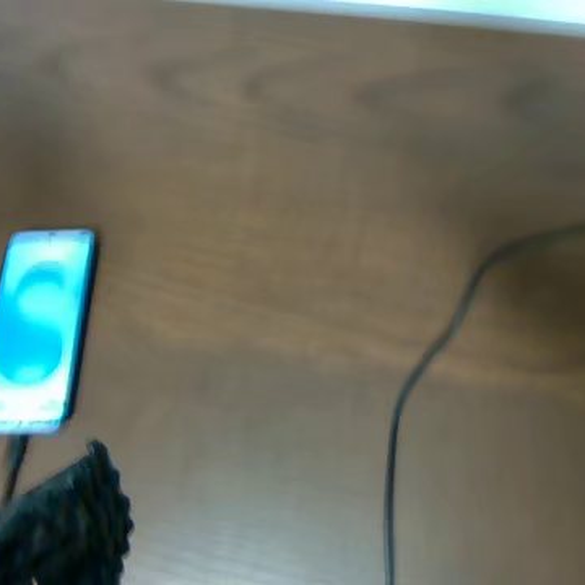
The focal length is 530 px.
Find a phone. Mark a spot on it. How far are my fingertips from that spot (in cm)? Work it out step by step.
Where the fingertips would meet: pixel (364, 483), depth ≈ 9.5 cm
Phone: pixel (39, 314), depth ≈ 41.1 cm
Forward = object depth - fingertip depth = 41.1 - 9.5 = 31.6 cm
Right of the fingertips ≈ -25.6 cm
Down from the fingertips ≈ -1.6 cm
Straight-line distance = √(forward² + right² + down²) = √(31.6² + (-25.6)² + (-1.6)²) = 40.7 cm
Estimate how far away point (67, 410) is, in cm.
39.1
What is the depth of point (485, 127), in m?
0.465
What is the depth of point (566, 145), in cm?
45.8
